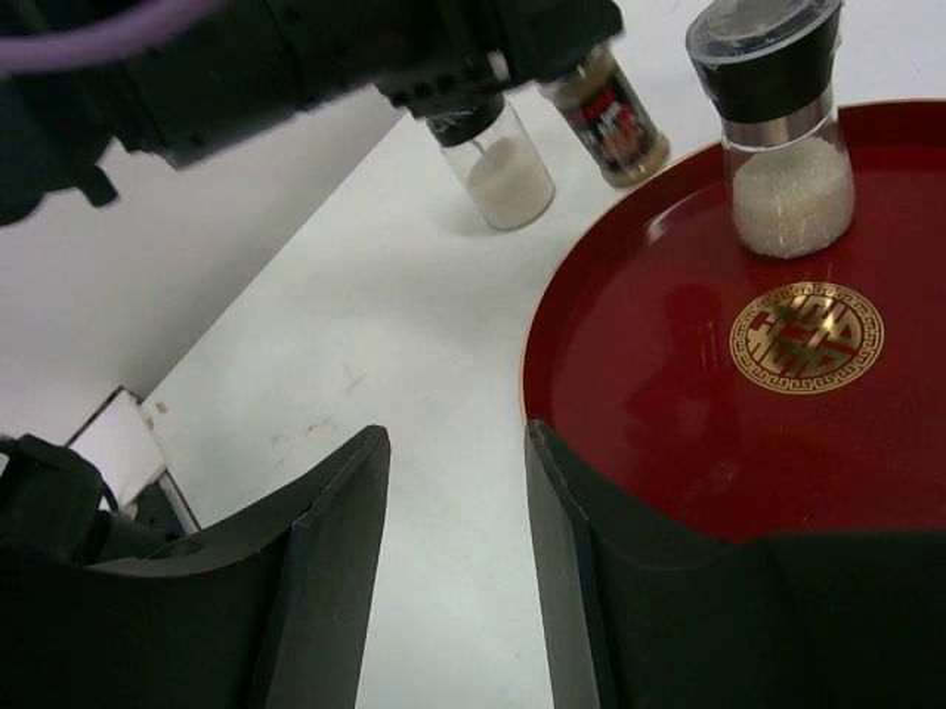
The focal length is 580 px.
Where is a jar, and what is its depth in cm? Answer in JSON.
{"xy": [488, 148], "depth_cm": 42.1}
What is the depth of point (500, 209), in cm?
46.3
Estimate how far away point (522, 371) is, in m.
0.348
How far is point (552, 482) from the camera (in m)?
0.100
